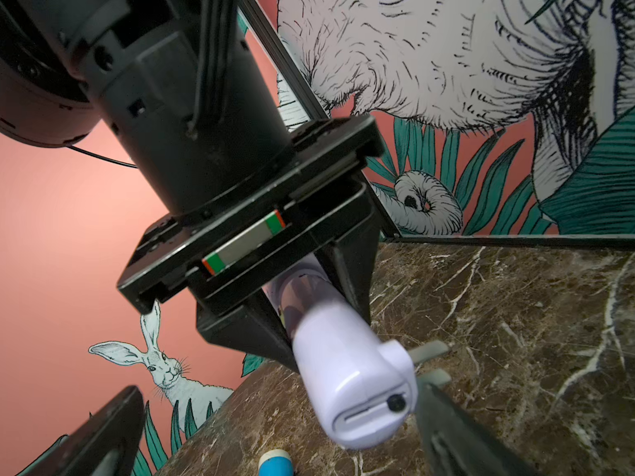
Does the extended centerline of the gripper come within 2.2 cm of the grey strip @ x=243, y=244? No.
Report fingertip-to-lilac flashlight @ x=342, y=370 range. 2.4 cm.
find the forward offset of the grey strip @ x=243, y=244 from the fingertips along the gripper's pointing direction 1.9 cm.
